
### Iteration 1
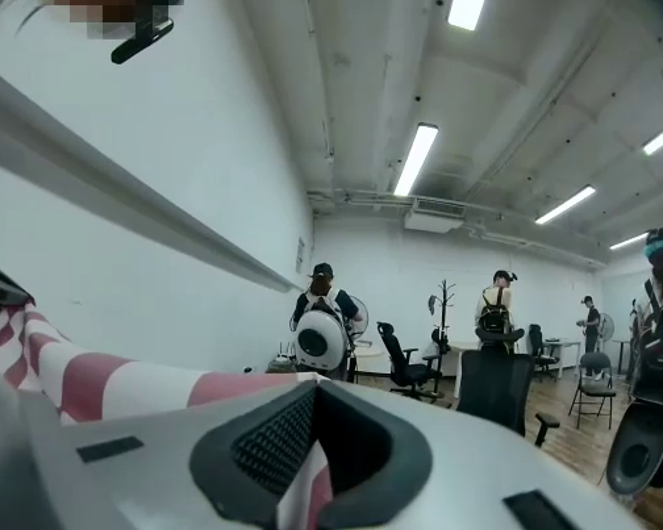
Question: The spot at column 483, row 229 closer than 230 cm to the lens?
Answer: Nope

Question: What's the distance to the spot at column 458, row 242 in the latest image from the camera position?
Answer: Approximately 369 cm

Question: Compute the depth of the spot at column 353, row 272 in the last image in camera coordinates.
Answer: Approximately 369 cm


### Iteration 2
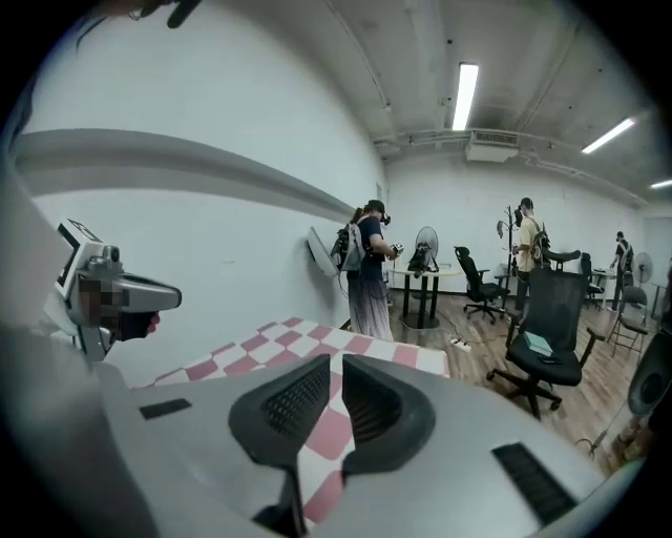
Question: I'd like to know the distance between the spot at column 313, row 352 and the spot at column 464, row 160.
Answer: Approximately 420 cm

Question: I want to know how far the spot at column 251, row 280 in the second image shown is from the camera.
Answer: Approximately 86 cm

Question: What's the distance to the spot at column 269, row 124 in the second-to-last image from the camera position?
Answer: Approximately 161 cm

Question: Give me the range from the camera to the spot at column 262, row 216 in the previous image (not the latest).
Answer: Approximately 169 cm

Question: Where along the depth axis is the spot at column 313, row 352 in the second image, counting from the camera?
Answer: Approximately 42 cm

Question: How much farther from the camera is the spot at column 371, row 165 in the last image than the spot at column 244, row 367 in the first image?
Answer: 55 cm

